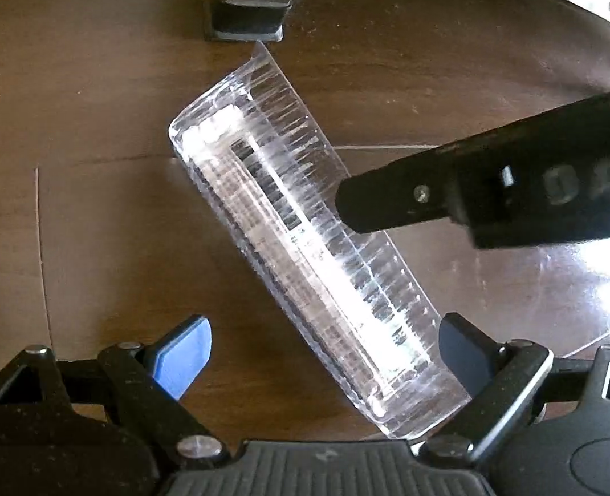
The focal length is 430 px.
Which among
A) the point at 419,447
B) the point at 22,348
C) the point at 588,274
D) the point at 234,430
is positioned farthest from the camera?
the point at 588,274

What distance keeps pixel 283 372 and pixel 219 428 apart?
40mm

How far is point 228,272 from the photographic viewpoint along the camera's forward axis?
0.186 metres

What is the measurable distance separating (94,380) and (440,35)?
0.852 ft

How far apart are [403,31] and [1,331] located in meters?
0.265

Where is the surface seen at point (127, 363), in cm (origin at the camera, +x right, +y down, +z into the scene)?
(-3.9, 2.6, 8.7)

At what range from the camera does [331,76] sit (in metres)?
0.212

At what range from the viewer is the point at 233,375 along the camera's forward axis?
18.5 centimetres

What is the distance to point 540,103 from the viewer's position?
27.0 cm

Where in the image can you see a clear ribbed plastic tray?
[306,238]

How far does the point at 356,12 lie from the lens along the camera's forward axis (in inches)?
8.52

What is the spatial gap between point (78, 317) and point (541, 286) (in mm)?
280

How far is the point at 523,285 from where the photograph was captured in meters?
0.259

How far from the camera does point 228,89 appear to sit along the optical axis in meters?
0.183

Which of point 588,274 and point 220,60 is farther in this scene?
point 588,274

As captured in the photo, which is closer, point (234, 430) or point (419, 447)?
point (419, 447)

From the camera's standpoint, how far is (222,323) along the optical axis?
18.5cm

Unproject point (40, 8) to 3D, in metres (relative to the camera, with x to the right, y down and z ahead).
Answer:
(-0.133, -0.114, 0.156)
